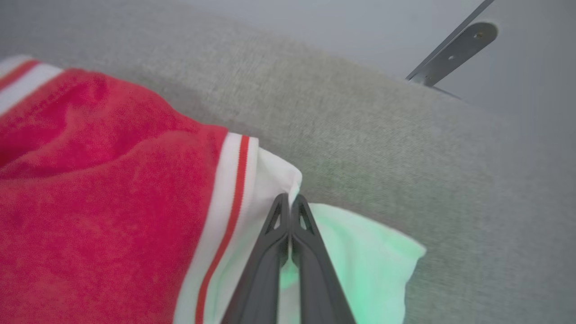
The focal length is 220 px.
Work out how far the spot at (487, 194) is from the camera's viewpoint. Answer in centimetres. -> 15 cm.
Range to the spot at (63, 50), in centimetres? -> 13 cm.
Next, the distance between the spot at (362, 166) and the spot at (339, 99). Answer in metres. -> 0.05 m.
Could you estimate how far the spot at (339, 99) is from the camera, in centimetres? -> 16 cm.
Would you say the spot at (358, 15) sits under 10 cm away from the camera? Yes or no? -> No.
